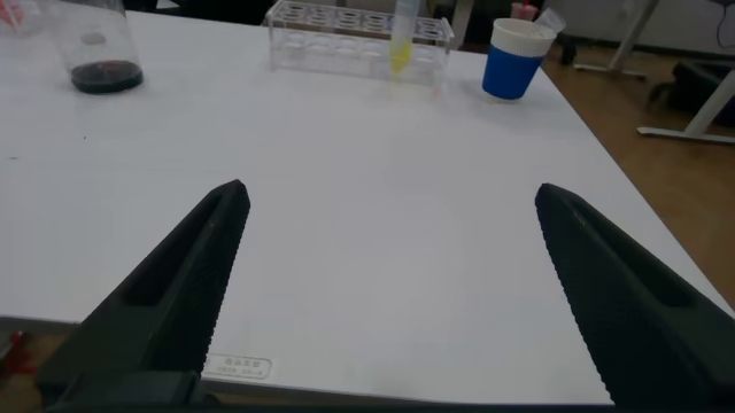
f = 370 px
Compared to the spot at column 557, row 341, how much farther from the lens is the spot at column 716, row 104? [centimeters] Approximately 166.1 cm
Of the spot at column 120, row 256 and the spot at column 450, row 378, which is a longer way from the camera? The spot at column 120, row 256
Which is nearer to us in this shot, the spot at column 300, row 352 or the spot at column 20, row 146? The spot at column 300, row 352
In this picture, how far from the camera is the spot at column 268, row 278? [centimeters] Approximately 26.7 cm
Q: distance between the spot at column 450, row 378 and the spot at column 557, row 341? [centimeters] Approximately 8.5 cm
